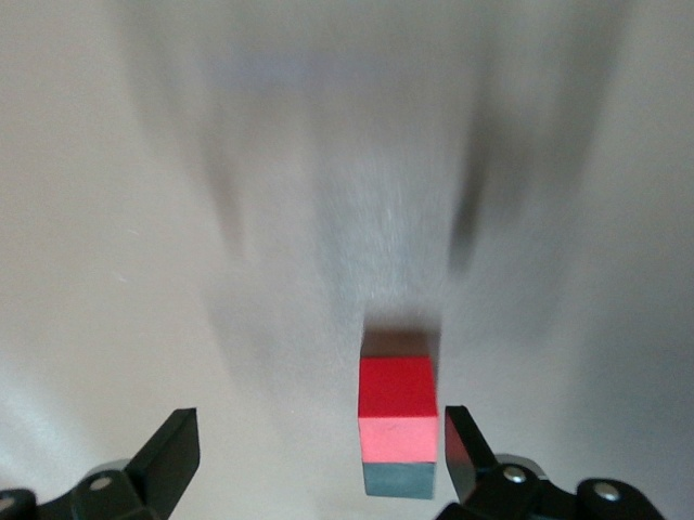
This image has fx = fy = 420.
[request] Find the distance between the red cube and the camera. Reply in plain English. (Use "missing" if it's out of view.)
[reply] Along the camera's viewing axis, the red cube is 0.174 metres out.
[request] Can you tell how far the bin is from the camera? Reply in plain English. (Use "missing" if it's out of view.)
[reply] missing
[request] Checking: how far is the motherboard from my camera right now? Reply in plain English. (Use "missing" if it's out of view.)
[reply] missing
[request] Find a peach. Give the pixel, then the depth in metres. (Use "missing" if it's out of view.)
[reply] missing
